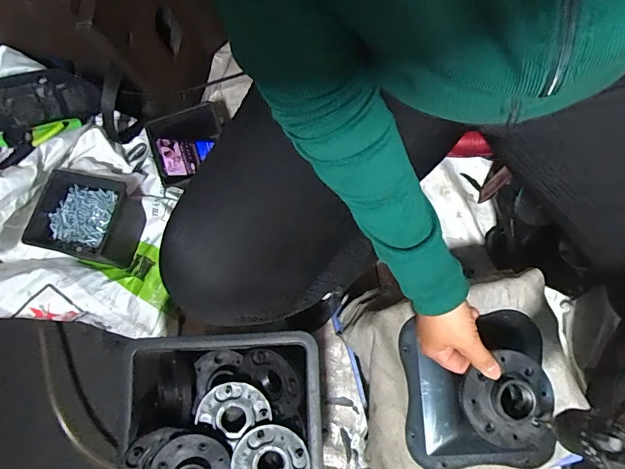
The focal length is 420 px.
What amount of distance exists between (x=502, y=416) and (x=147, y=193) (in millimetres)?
653

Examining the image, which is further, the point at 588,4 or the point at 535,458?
the point at 535,458

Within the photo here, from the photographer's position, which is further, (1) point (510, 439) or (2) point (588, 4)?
(1) point (510, 439)

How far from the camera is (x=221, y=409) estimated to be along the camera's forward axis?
54.7 cm

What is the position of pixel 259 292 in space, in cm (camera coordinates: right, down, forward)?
(-5.1, 5.5, 40.0)

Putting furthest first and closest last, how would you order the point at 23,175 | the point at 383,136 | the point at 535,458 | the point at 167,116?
the point at 167,116 → the point at 23,175 → the point at 535,458 → the point at 383,136

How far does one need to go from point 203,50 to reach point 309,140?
24.23 inches

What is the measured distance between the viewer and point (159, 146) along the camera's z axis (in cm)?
73.7

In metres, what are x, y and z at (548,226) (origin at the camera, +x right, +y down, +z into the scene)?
(0.427, -0.014, 0.762)

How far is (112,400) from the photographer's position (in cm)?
77.6

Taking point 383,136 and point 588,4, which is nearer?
point 588,4

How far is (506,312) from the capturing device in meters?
0.55

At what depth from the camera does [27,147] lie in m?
0.65

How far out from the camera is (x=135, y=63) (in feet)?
2.29

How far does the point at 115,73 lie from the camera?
672 millimetres

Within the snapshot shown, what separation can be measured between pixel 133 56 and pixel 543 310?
2.402 ft

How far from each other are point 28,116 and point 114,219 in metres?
0.21

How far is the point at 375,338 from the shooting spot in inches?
21.10

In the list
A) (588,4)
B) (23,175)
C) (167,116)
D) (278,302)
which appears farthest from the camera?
(167,116)

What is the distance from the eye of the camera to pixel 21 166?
2.070 ft

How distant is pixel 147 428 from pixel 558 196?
0.56 m

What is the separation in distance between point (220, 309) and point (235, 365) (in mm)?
230

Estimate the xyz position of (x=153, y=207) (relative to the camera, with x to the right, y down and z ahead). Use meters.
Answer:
(-0.289, -0.048, 0.766)
